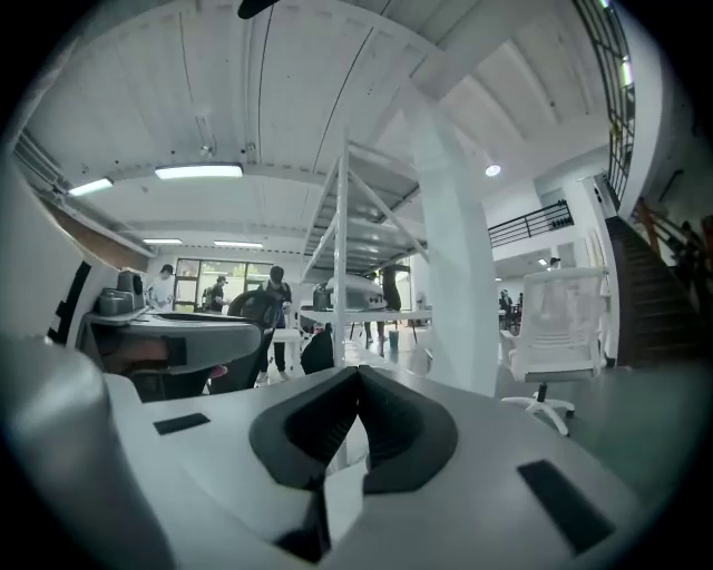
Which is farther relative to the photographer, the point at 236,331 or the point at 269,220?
the point at 269,220

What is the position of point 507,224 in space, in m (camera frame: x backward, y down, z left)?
(-4.255, -1.935, -4.912)

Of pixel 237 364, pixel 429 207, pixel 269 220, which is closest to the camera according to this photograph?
pixel 237 364

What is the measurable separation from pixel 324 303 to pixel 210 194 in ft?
9.135

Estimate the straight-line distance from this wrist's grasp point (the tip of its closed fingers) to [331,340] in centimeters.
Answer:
53.9

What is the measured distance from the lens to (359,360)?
1.268m

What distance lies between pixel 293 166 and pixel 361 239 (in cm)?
180.4

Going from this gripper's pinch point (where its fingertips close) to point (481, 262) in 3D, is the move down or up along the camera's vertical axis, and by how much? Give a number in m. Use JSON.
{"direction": "up", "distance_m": 0.143}

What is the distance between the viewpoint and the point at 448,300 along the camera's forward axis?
2.171 ft

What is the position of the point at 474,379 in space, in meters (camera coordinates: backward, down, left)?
(-0.524, 0.371, -0.453)

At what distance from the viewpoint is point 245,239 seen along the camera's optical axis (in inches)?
138.94

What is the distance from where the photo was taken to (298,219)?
3210mm

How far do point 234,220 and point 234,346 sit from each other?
393.3cm

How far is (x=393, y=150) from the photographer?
1724 millimetres

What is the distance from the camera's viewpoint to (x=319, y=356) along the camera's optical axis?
0.570 meters

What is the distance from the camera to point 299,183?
1.967m

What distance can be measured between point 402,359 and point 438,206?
228.0cm

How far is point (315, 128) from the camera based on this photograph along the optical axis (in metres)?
1.373

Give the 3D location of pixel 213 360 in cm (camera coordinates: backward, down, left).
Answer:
(-9.2, 5.5, 10.2)

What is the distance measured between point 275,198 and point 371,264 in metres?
2.181

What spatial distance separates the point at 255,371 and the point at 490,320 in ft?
3.748

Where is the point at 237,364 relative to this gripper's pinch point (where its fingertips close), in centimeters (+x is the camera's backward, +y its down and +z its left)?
(-42.5, 26.0, 45.1)

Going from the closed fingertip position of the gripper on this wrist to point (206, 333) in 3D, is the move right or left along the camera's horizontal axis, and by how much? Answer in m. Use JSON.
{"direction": "left", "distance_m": 0.094}

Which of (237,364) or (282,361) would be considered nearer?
(237,364)

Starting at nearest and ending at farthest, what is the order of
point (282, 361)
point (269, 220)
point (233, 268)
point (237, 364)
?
point (237, 364), point (282, 361), point (269, 220), point (233, 268)

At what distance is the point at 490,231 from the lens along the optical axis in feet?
15.902

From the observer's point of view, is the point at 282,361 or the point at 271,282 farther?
the point at 282,361
